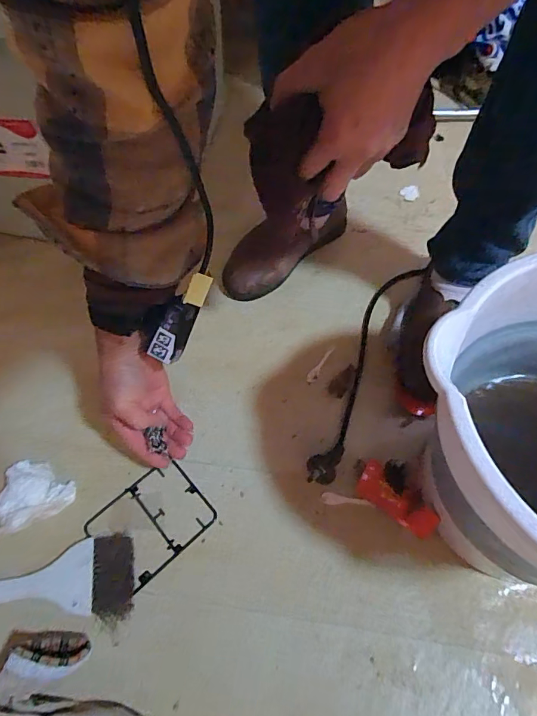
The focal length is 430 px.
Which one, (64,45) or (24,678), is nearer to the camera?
(64,45)

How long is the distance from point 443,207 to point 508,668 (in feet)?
2.090

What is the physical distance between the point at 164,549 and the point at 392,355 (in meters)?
0.369

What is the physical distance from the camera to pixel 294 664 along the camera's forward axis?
1.337 ft

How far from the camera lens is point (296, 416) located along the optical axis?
21.35 inches

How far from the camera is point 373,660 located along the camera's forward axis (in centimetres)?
41.1

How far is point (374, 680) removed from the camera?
404mm

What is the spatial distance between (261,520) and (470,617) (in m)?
0.231

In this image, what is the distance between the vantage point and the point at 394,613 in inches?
16.99

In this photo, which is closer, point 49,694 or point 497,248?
point 49,694

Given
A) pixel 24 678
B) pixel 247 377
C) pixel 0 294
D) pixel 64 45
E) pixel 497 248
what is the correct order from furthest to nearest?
pixel 0 294
pixel 247 377
pixel 497 248
pixel 24 678
pixel 64 45

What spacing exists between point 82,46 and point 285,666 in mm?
495

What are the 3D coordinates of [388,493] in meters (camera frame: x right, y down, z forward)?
(0.136, 0.154, 0.484)

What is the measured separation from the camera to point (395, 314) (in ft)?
2.011

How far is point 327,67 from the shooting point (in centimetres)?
28.1

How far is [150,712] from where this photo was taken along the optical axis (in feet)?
1.289

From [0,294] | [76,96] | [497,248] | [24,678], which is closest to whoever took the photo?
[76,96]

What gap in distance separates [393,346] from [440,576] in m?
0.278

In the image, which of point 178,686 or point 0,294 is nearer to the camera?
point 178,686

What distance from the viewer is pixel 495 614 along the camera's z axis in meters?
0.426

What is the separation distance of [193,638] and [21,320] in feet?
1.811

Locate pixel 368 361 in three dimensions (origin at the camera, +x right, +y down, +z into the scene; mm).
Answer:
(135, 5, 575)

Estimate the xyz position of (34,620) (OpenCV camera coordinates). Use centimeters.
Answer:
(-23.4, 26.4, 42.7)
